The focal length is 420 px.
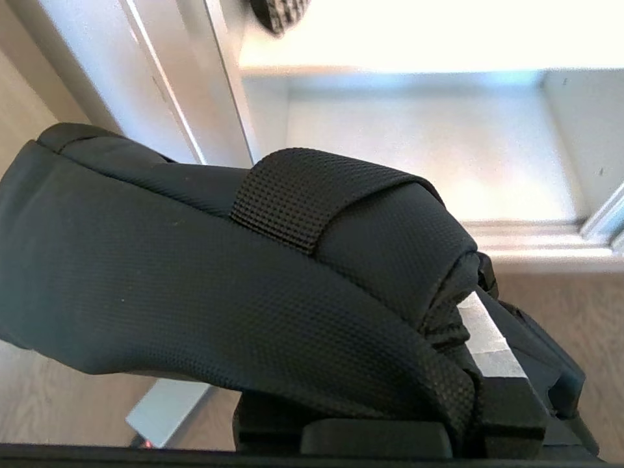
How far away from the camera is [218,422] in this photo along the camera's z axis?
2.932ft

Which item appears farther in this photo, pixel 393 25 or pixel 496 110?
pixel 496 110

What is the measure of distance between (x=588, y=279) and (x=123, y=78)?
41.84 inches

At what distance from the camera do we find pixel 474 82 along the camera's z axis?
125.7 centimetres

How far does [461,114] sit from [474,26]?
545 millimetres

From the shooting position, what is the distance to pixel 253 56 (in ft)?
2.200

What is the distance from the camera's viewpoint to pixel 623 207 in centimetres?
85.7

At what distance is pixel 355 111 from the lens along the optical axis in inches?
48.40

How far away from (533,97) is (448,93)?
0.822 feet

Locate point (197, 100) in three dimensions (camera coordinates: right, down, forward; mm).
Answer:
(-156, -183, 589)

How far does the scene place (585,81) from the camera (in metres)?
1.003

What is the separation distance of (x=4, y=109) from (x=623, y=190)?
102.2 cm

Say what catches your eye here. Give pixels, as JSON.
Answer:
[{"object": "black bag", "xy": [189, 272]}, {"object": "webbing strap", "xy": [299, 194]}]

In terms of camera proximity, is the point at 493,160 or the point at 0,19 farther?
the point at 493,160

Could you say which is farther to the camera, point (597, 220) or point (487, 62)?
point (597, 220)

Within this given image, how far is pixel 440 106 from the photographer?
121.6cm

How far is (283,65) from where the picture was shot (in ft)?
2.163

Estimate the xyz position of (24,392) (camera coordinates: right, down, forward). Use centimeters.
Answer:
(-64.8, 35.9, 97.5)
